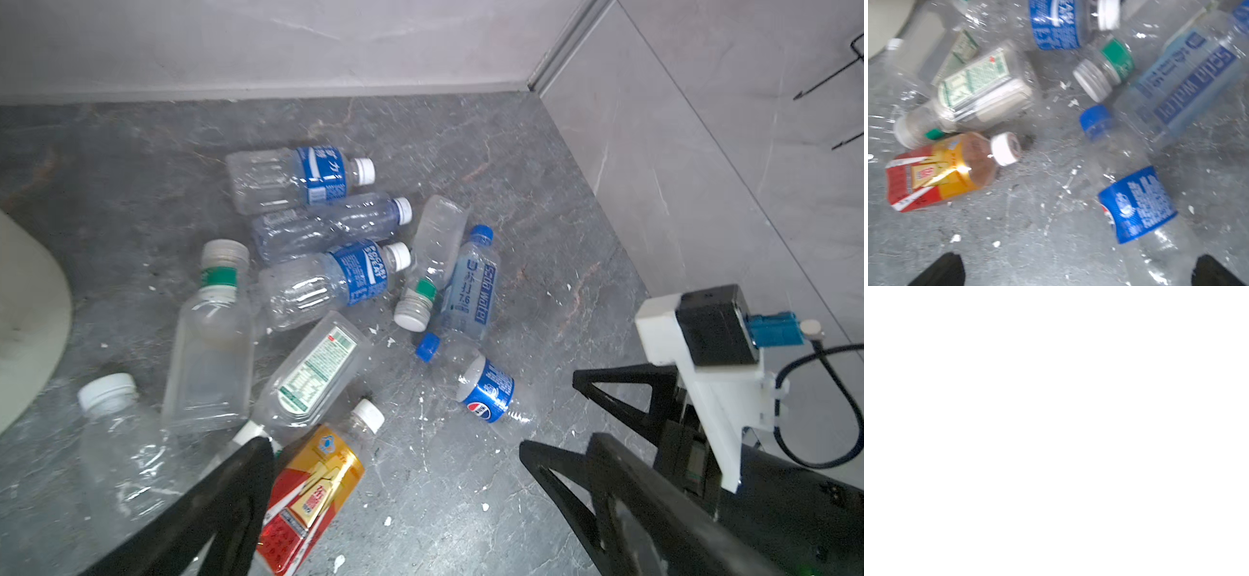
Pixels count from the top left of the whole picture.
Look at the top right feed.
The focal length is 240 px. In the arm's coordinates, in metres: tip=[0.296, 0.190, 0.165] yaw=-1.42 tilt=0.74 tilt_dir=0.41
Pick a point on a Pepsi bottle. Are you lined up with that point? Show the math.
Pepsi bottle: pixel (1138, 205)
Going straight down, the gripper lands at: (1106, 225)
Offset right in the picture ≈ 0.027 m
Offset up in the picture ≈ 0.016 m
Picture right, in the arm's axes = (cos(yaw), sin(yaw)) = (cos(-1.42), sin(-1.42)) = (0.150, -0.989)
Picture up, in the arm's axes = (-sin(yaw), cos(yaw)) = (0.989, 0.150)
Move = offset right × picture right + offset up × picture up = 0.027 × (0.150, -0.989) + 0.016 × (0.989, 0.150) = (0.020, -0.024) m
Target = tip + move = (0.296, 0.190) + (0.020, -0.024) = (0.316, 0.166) m
Length of the move = √(0.020² + (-0.024)²) = 0.031 m
Lined up (within 0.02 m)? 0.031 ≥ 0.02, so no
